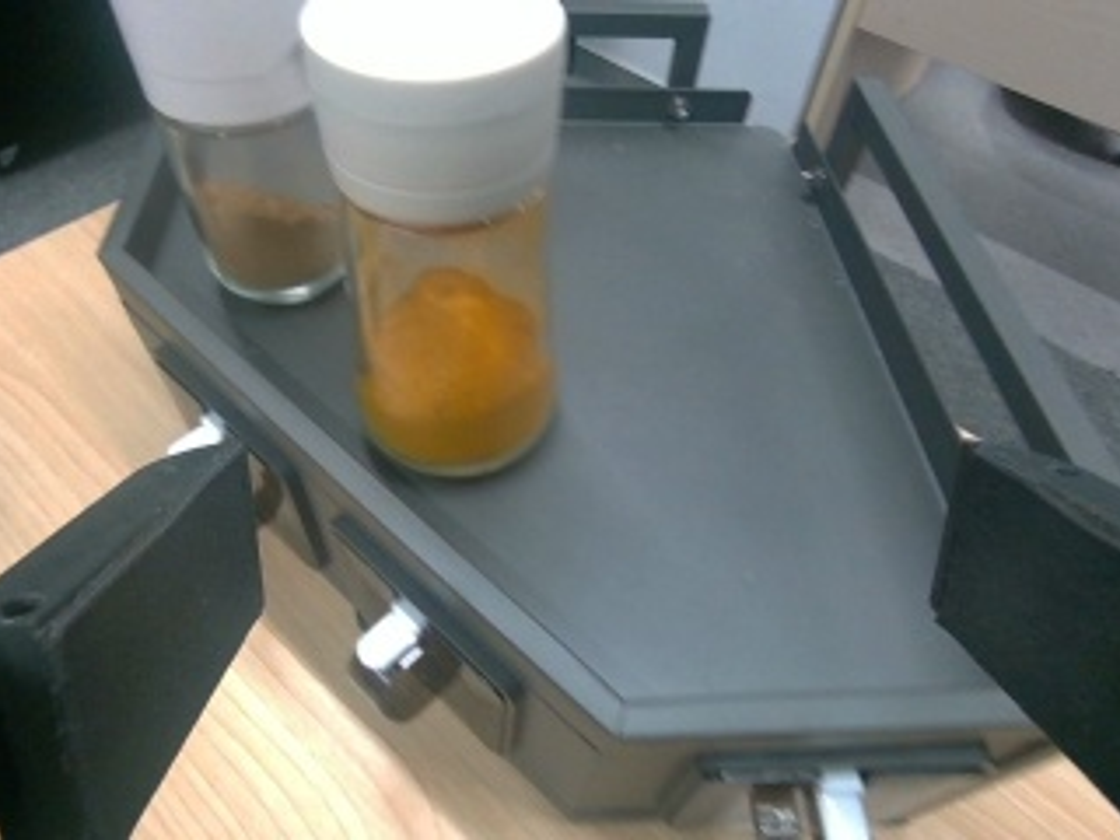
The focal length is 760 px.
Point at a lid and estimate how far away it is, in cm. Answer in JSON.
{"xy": [435, 71], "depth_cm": 13.9}
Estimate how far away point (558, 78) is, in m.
0.15
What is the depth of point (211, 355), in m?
0.24
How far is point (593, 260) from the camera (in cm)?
29.6
